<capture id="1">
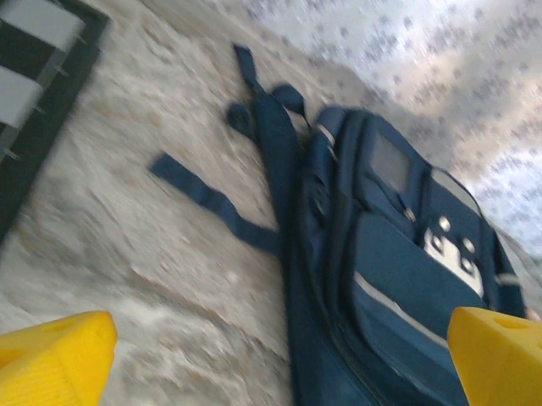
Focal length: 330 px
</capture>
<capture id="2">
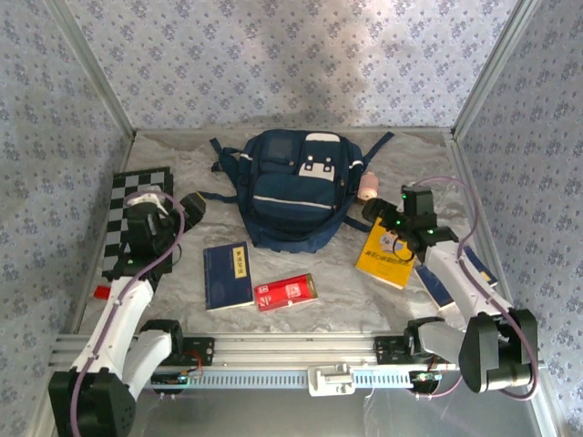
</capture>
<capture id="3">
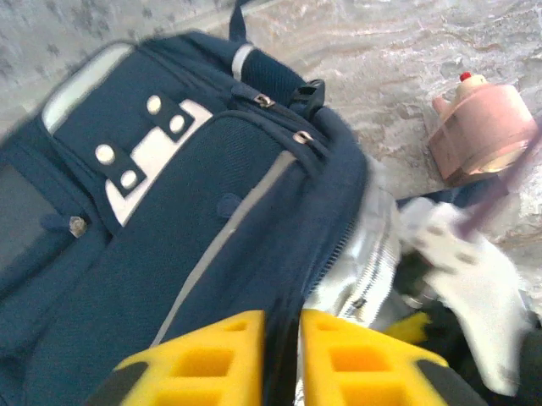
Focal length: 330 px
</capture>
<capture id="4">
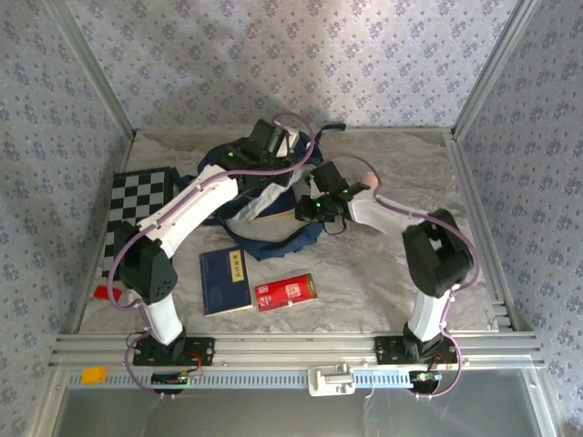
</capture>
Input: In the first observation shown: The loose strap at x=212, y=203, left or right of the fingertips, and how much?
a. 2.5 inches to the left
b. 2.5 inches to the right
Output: a.
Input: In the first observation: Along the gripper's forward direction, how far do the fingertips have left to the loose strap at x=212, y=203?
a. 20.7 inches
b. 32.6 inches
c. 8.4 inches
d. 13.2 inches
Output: c.
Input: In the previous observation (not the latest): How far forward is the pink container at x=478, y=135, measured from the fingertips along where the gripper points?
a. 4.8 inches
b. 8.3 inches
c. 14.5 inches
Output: b.
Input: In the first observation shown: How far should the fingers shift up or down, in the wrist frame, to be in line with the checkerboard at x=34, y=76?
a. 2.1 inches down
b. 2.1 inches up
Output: b.
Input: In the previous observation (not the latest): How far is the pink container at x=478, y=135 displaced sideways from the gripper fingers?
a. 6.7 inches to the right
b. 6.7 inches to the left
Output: a.
